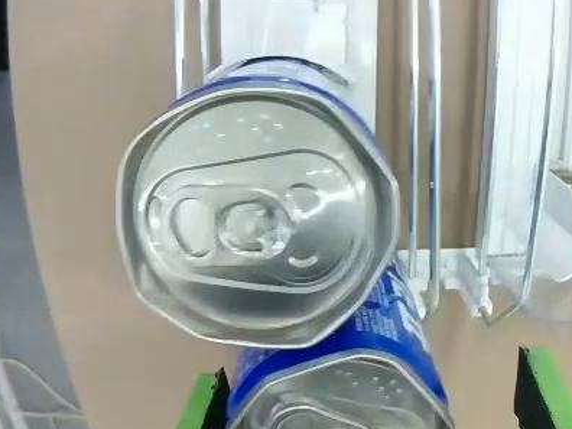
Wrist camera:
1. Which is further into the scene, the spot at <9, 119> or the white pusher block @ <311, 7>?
the spot at <9, 119>
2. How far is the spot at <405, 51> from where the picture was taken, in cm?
21.1 cm
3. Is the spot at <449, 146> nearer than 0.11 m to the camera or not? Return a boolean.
false
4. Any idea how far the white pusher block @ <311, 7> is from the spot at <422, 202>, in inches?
3.9 in
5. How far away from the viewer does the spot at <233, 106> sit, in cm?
8.9 cm
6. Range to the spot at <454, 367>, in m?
0.270 m
